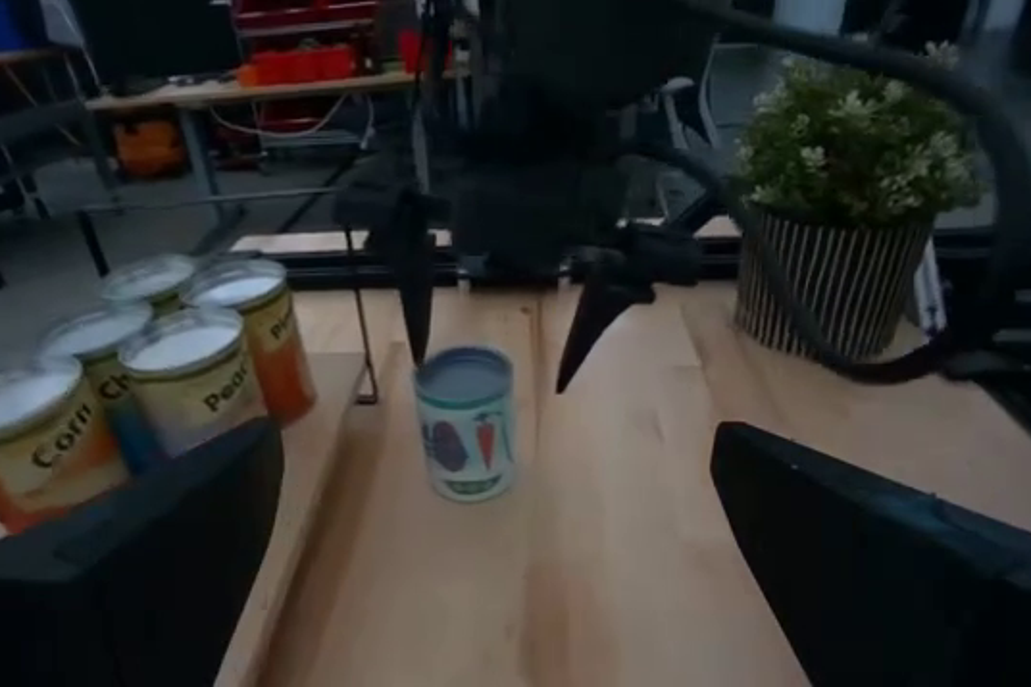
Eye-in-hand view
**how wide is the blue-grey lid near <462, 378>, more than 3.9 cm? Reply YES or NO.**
YES.

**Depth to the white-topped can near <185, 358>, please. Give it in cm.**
32.2

